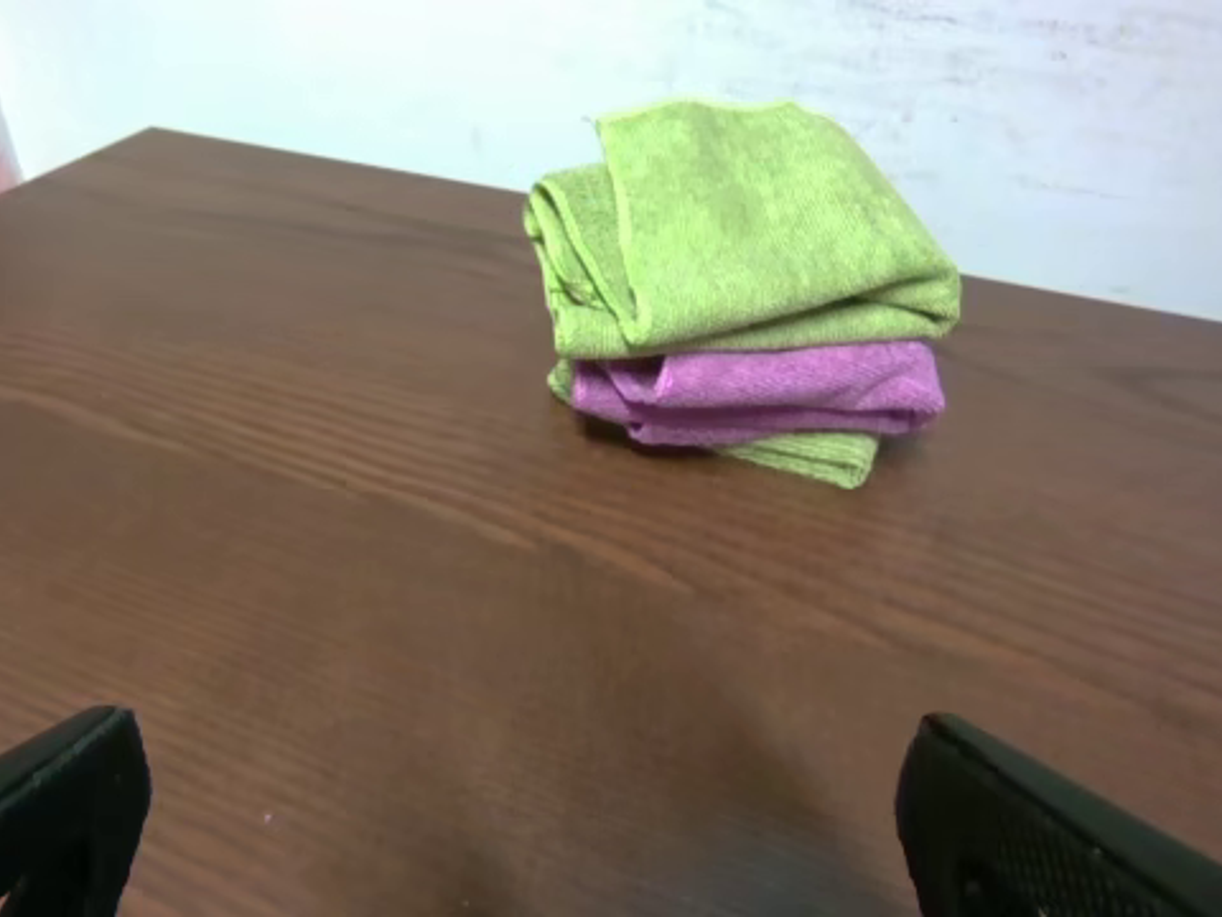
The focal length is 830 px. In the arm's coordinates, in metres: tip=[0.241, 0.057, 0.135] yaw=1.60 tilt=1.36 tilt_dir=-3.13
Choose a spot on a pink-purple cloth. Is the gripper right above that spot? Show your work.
Pink-purple cloth: at (693, 398)
Going straight down, the gripper lands: below the picture
Offset right in the picture ~ 0.075 m
Offset up in the picture ~ 0.215 m
Picture right, in the arm's axes = (cos(yaw), sin(yaw)) = (cos(1.60), sin(1.60)) = (-0.029, 1.000)
Picture up, in the arm's axes = (-sin(yaw), cos(yaw)) = (-1.000, -0.029)
Move = offset right * picture right + offset up * picture up = 0.075 * (-0.029, 1.000) + 0.215 * (-1.000, -0.029) = (-0.217, 0.069) m
Goal = tip + move = (0.241, 0.057) + (-0.217, 0.069) = (0.024, 0.126) m
Length of the move = sqrt((-0.217)**2 + 0.069**2) = 0.228 m
Lined up (within 0.02 m)? 0.228 >= 0.02, so no
